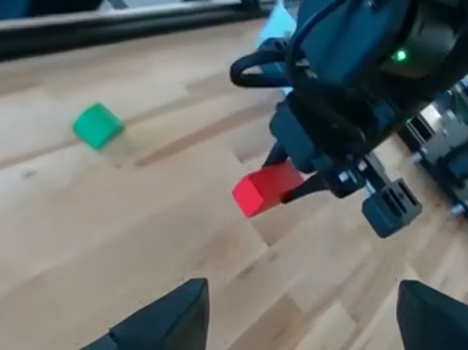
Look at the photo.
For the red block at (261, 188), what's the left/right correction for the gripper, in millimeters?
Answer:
From here, 19 millimeters to the left.
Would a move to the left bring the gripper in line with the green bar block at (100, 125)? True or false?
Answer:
True.
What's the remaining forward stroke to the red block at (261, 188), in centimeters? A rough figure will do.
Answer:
25 centimeters or so.
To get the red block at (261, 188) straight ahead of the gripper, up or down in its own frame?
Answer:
You'd move down.
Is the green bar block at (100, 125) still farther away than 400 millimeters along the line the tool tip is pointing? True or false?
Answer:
False.
